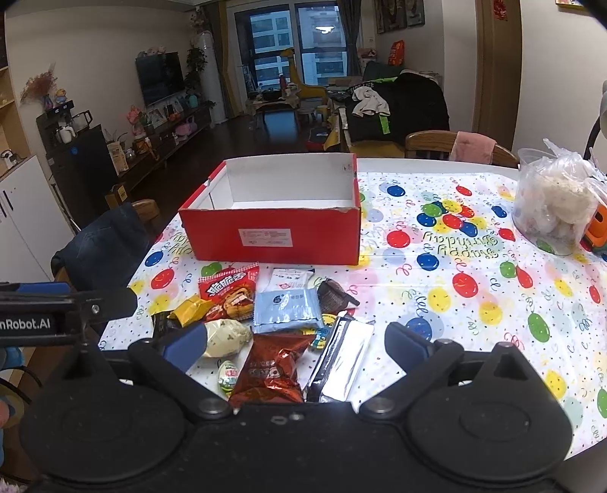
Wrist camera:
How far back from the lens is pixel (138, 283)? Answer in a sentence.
Its depth is about 1.5 ft.
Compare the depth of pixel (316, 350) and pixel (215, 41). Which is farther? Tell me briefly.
Pixel (215, 41), I'd say.
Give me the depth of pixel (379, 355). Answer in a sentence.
I'd say 1.0 ft.
